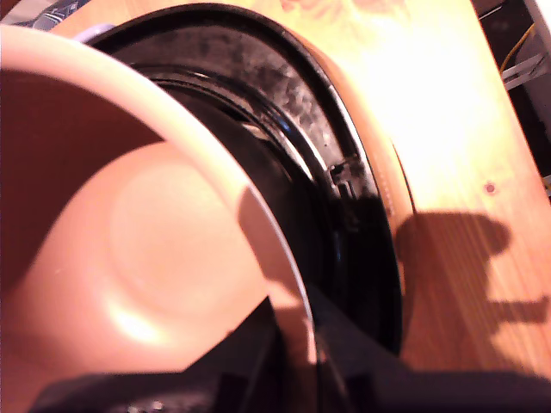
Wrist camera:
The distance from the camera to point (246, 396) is 0.08 m.
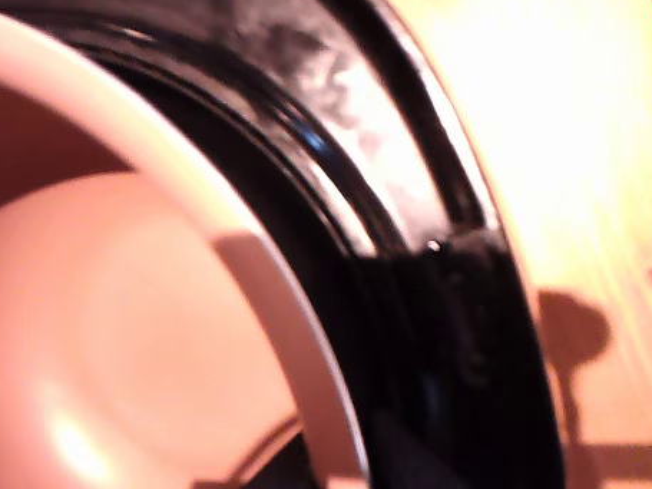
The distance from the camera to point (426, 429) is 0.14 m.
